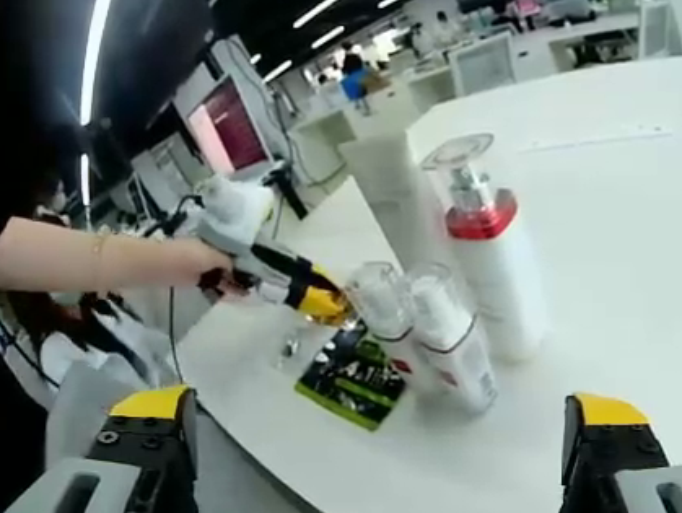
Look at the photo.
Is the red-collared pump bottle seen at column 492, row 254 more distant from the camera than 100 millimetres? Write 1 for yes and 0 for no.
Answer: 1
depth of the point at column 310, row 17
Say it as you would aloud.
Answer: Four thousand two hundred ninety-four millimetres.
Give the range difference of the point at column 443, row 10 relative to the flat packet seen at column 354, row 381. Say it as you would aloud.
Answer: Three thousand seven hundred thirty millimetres.
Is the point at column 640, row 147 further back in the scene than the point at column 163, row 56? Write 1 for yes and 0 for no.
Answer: 0
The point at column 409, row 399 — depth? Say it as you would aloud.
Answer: Two hundred fifty-four millimetres.
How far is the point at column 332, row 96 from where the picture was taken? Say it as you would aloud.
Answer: Three thousand two hundred sixteen millimetres.
